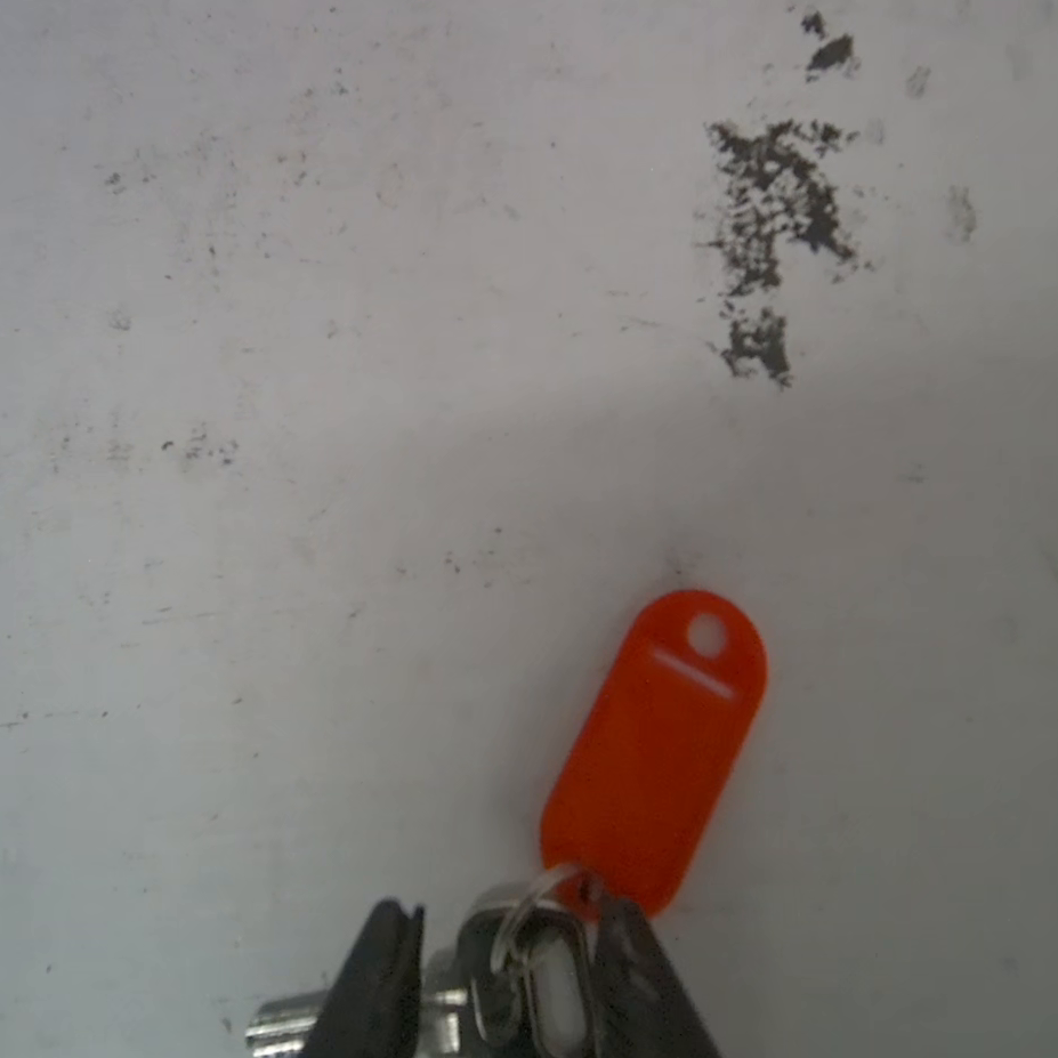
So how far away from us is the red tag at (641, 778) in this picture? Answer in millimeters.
116 millimeters.
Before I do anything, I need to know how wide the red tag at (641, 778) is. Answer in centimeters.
2.2 centimeters.
